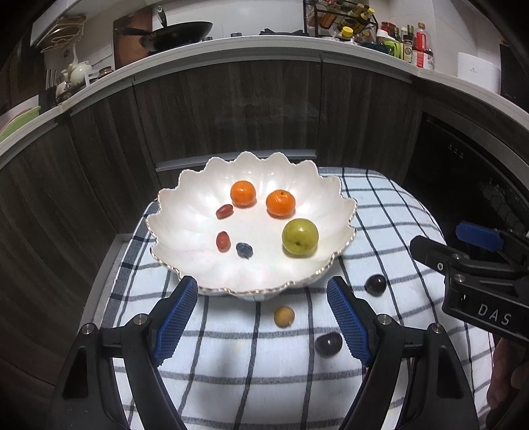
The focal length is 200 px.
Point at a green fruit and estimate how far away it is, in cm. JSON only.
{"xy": [299, 236], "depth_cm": 24.7}
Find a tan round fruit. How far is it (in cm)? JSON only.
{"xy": [284, 316], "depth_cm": 19.9}
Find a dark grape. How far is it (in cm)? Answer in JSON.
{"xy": [328, 344], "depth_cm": 17.0}
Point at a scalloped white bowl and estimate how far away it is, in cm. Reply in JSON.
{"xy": [172, 232], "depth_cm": 27.1}
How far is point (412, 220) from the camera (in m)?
0.31
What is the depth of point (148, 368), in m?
0.05
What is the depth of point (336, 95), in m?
0.51
